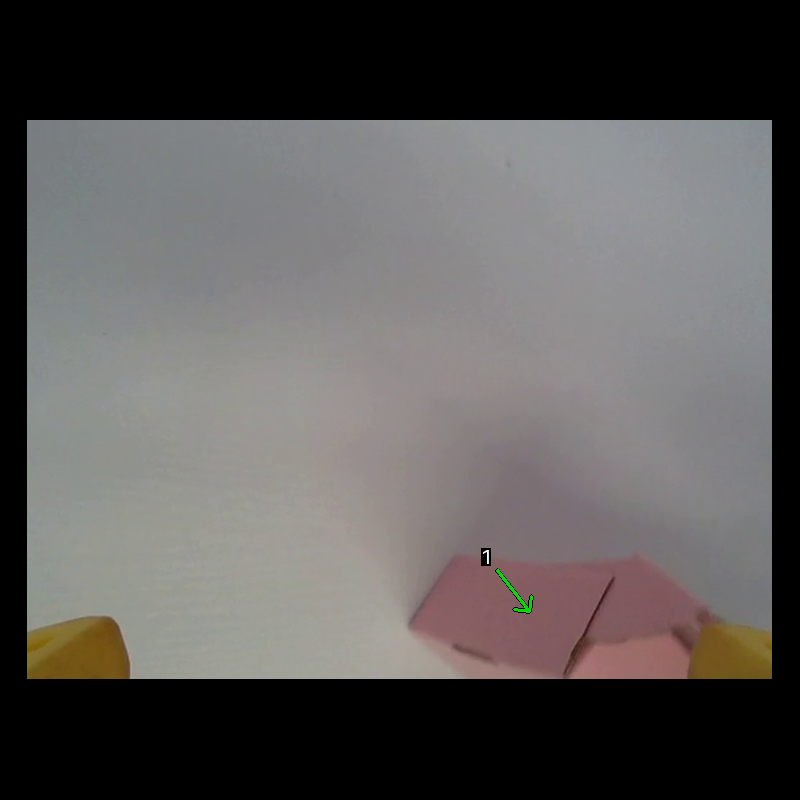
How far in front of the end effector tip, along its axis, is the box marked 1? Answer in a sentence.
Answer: Ignoring sideways offset, the box marked 1 is ahead of the fingertips along the approach axis by 9 cm.
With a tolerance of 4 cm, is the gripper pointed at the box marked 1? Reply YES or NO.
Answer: NO
